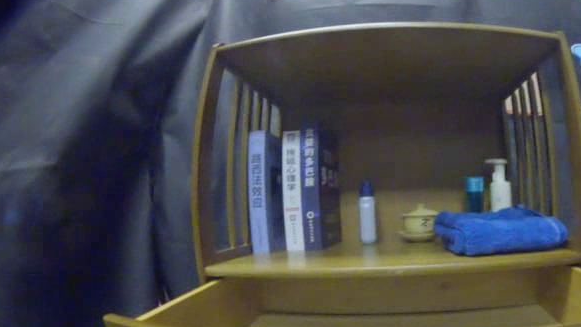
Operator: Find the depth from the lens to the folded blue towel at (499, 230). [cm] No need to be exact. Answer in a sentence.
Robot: The folded blue towel at (499, 230) has a depth from the camera of 36 cm.
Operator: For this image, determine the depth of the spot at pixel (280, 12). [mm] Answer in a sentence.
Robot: The camera sees the spot at pixel (280, 12) at a depth of 890 mm.
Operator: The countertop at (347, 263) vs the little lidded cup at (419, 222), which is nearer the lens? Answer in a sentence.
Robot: In this photo, of the countertop at (347, 263) and the little lidded cup at (419, 222), the one closer to the camera is the countertop.
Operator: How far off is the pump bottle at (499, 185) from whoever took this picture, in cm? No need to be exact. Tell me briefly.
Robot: The pump bottle at (499, 185) sits 57 cm from the camera.
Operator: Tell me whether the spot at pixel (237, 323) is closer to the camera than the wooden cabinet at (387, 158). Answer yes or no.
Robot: Yes
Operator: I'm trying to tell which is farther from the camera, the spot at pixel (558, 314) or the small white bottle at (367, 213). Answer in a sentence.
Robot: Out of the spot at pixel (558, 314) and the small white bottle at (367, 213), the one further from the camera is the small white bottle at (367, 213).
